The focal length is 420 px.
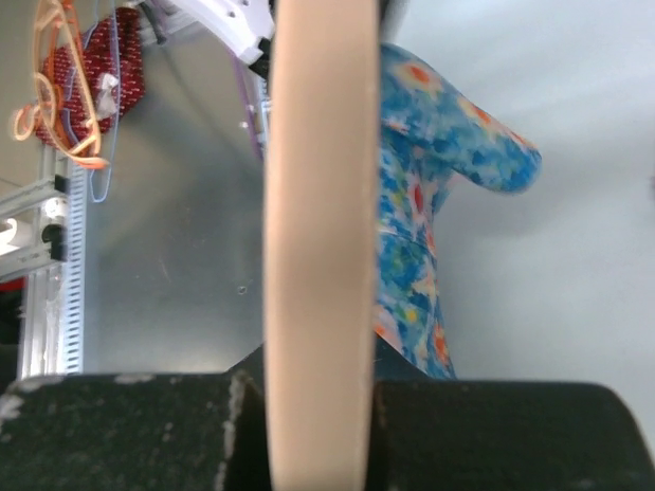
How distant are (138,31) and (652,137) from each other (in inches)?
31.53

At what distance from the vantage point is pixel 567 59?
0.466 meters

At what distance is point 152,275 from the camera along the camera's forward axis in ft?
1.944

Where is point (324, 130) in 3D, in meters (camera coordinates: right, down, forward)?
(0.000, -0.013, 0.045)

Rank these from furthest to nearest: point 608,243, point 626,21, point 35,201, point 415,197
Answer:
point 35,201, point 626,21, point 608,243, point 415,197

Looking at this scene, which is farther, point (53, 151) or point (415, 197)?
point (53, 151)

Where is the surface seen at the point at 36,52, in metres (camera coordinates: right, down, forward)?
(-0.555, -0.368, 0.775)

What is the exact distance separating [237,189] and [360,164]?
55.4 cm

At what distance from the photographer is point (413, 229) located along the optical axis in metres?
0.262

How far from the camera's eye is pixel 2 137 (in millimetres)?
815

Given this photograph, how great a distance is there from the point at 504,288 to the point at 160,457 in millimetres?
447

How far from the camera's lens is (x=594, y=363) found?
384 millimetres

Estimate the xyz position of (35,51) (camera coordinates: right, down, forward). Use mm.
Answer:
(-555, -369, 772)

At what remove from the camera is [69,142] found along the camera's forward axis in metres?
0.709

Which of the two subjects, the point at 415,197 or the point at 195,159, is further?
the point at 195,159

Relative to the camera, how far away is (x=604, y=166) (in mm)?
423

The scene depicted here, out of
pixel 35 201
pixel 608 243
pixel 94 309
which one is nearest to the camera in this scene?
pixel 608 243

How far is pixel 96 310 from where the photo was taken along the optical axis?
61.5 centimetres

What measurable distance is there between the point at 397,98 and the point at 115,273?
1.748 feet

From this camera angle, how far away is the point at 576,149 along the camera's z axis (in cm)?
43.8

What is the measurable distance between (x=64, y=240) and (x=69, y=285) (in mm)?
81

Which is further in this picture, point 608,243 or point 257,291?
point 257,291

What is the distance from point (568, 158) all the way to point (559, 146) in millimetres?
17
